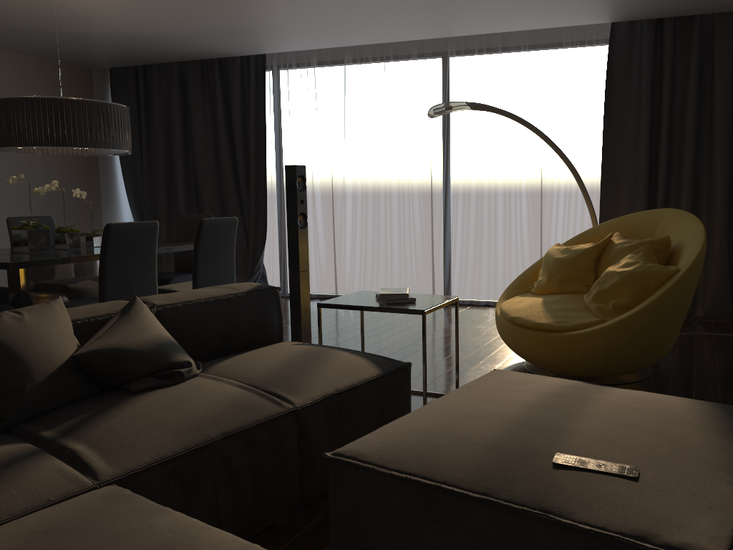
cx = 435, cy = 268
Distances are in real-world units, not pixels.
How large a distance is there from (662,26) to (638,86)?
0.51m

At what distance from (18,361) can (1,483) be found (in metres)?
0.52

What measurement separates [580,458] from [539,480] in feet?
0.45

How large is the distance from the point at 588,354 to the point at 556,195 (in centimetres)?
283

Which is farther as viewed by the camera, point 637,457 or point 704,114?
point 704,114

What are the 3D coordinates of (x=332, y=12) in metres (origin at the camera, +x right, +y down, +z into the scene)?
(-0.79, -1.96, 4.83)

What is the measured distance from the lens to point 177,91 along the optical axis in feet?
22.2

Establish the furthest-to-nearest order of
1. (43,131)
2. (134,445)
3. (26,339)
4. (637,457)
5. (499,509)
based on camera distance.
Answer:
(43,131) > (26,339) > (134,445) > (637,457) > (499,509)

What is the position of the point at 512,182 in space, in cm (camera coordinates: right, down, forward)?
(74, -83, 607)

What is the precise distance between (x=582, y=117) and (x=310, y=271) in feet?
10.5

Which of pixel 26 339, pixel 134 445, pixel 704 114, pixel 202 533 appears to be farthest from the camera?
pixel 704 114

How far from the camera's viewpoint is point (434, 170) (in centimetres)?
627

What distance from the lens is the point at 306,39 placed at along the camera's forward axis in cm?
565

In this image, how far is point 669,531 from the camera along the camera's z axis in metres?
1.32

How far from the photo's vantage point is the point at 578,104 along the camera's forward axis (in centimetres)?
583

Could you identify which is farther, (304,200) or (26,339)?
(304,200)

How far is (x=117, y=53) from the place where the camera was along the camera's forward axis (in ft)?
20.1

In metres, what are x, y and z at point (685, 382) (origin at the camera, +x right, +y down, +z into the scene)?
(1.46, 0.66, 3.69)

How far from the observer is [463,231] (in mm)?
6299

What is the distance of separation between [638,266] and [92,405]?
272 centimetres

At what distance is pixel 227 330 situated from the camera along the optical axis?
9.24ft

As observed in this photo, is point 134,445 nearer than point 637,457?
No

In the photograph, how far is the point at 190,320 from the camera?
2.68 m
